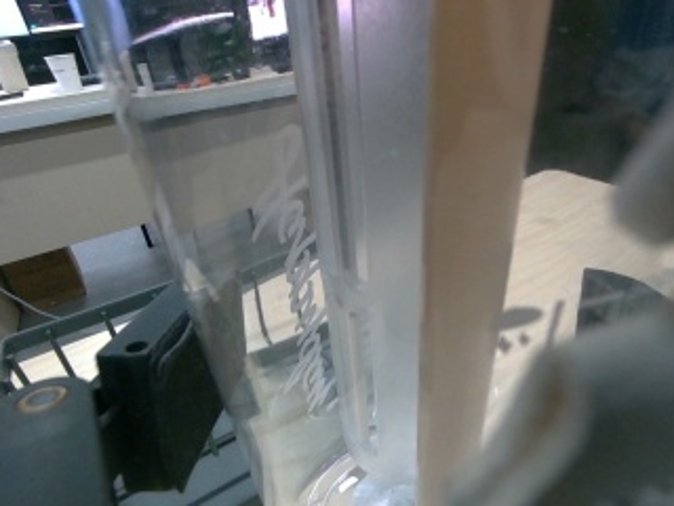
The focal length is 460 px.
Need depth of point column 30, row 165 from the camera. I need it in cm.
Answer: 133.7 cm
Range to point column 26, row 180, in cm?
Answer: 134.6 cm
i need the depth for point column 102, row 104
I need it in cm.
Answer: 135.5 cm
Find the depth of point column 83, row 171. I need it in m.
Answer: 1.401 m
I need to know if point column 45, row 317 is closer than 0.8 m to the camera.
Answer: no
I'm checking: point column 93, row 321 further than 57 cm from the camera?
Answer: no
